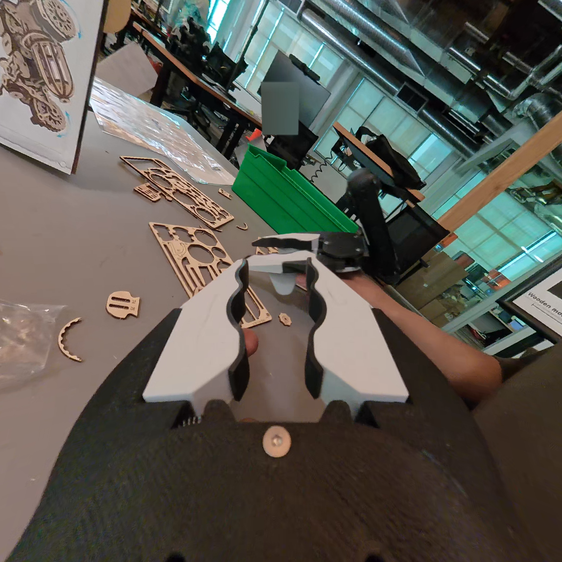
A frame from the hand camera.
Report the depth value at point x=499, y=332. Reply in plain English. The estimated depth of point x=499, y=332 from the camera is 12 ft.
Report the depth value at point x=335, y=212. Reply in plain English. The estimated depth of point x=335, y=212 from the camera is 2 ft.
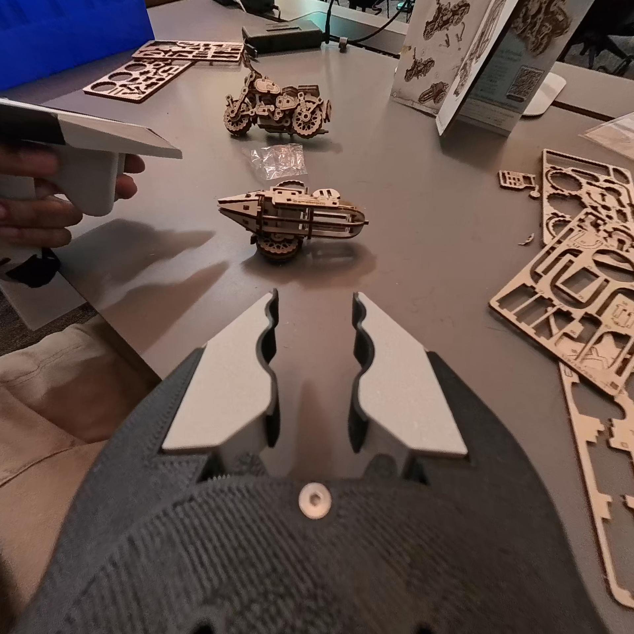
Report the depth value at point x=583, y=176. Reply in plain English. The estimated depth of point x=583, y=176 from the camera is 1 ft.
